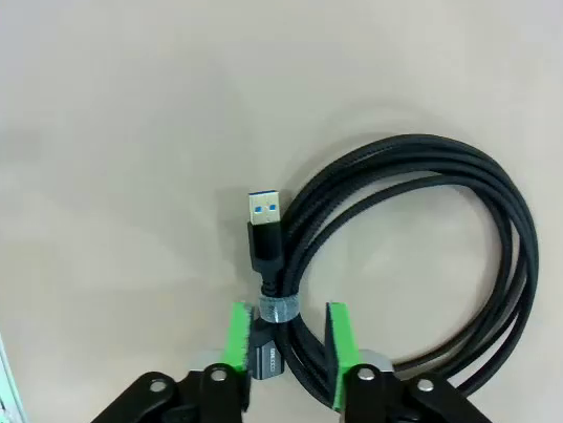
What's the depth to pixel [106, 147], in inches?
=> 6.3 inches
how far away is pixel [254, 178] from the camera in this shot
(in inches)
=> 6.7 inches
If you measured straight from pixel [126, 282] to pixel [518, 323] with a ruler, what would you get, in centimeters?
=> 21.9 centimeters
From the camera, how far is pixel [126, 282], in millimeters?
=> 177 millimeters
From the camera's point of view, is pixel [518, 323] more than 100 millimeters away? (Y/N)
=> Y
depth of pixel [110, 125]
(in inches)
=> 6.3 inches
